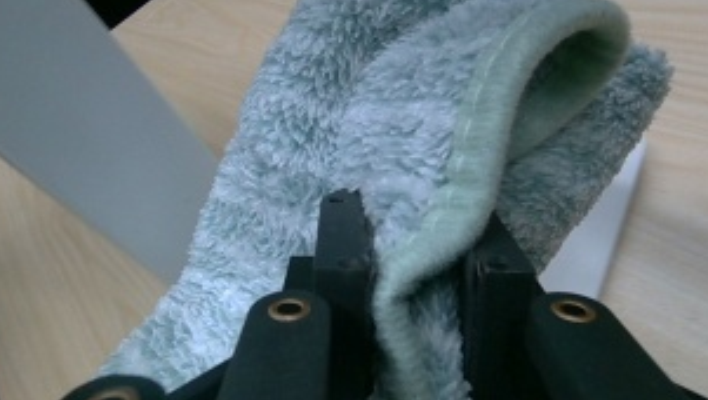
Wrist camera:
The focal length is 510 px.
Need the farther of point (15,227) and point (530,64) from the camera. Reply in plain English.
Point (15,227), I'd say.
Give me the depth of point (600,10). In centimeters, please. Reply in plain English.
8.9 centimeters from the camera.
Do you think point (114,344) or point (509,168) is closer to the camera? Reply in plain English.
Point (509,168) is nearer.
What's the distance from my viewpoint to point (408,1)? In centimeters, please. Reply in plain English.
Its depth is about 10.1 centimeters.
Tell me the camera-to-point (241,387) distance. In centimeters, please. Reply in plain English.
The depth is 5.5 centimeters.
